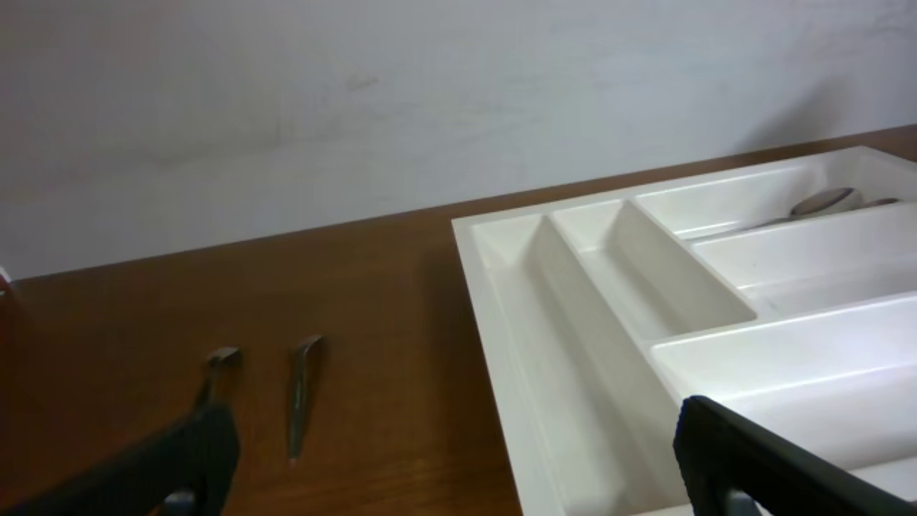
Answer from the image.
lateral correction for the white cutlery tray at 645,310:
Right
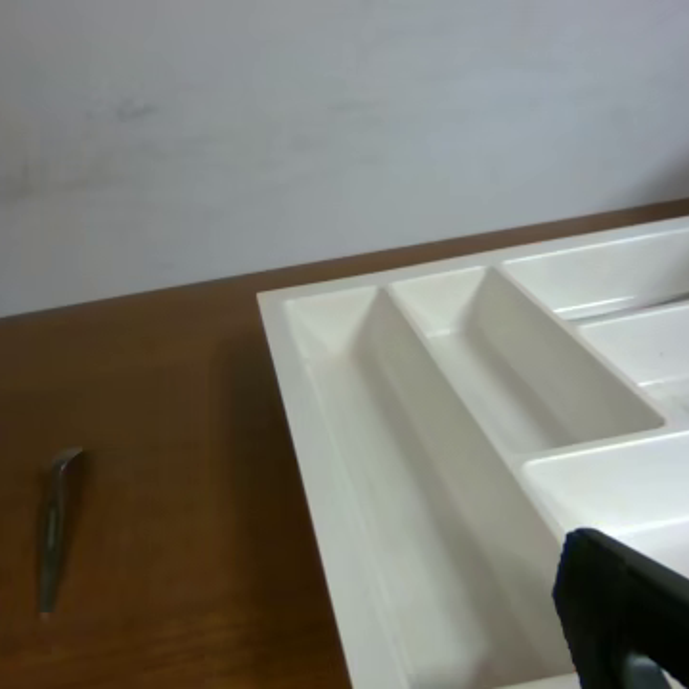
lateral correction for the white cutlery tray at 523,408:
Right
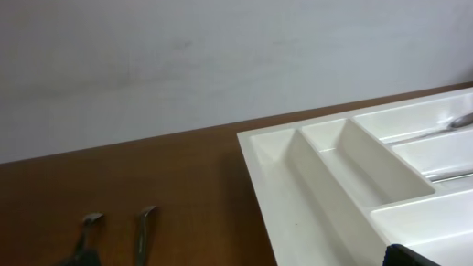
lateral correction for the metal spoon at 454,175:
Right
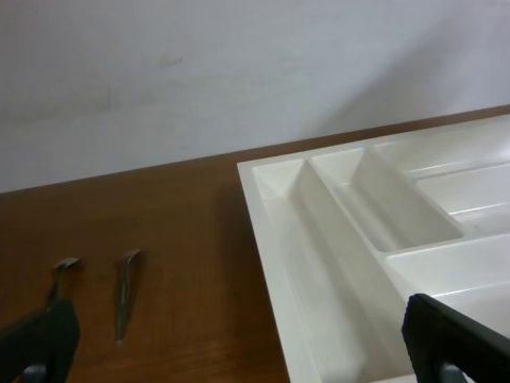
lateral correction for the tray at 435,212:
Right
